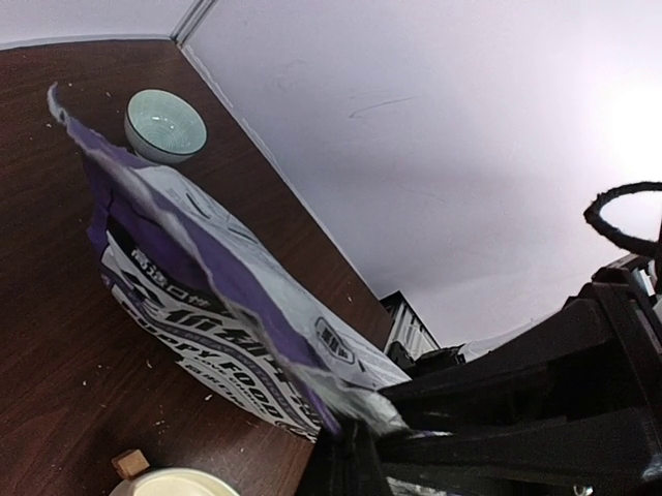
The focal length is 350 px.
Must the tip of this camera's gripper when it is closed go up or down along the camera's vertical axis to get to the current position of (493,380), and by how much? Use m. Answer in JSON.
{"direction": "up", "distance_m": 0.017}

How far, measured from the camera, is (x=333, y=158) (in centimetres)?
61.7

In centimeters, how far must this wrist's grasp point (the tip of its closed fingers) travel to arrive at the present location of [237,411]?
28.0

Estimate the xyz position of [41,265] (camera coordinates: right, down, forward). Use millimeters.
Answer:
(-272, 6, 238)

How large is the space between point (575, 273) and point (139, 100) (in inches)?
29.75

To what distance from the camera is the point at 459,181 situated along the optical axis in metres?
0.56

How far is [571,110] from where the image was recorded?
1.450 ft

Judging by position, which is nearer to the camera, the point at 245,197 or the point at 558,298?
the point at 245,197

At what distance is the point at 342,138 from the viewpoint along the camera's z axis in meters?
0.60

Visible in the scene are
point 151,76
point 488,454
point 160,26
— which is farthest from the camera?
point 160,26

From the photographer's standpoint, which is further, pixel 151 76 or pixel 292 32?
pixel 292 32

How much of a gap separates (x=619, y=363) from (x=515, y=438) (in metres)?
0.04

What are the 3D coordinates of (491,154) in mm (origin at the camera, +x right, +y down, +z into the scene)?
(252, -173, 524)

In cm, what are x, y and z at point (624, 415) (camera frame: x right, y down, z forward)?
(7.5, 4.2, 6.4)

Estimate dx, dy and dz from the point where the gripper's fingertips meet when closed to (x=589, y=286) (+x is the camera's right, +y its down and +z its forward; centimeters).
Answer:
(8.7, -4.3, 0.8)

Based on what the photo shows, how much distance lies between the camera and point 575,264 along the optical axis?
55.2 cm

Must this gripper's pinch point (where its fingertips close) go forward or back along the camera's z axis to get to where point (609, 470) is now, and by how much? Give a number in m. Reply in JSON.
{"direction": "back", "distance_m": 0.037}

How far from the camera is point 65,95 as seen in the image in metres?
0.32

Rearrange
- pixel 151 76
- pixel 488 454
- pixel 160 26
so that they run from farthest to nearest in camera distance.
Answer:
pixel 160 26
pixel 151 76
pixel 488 454

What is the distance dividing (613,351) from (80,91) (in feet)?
1.82

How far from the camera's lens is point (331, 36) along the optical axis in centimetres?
51.5

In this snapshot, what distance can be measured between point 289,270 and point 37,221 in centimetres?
33.6

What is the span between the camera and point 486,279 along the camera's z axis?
2.060 feet

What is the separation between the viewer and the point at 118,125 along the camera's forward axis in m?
0.37

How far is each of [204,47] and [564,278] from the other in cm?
84.6

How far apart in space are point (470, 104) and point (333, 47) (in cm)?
25.0
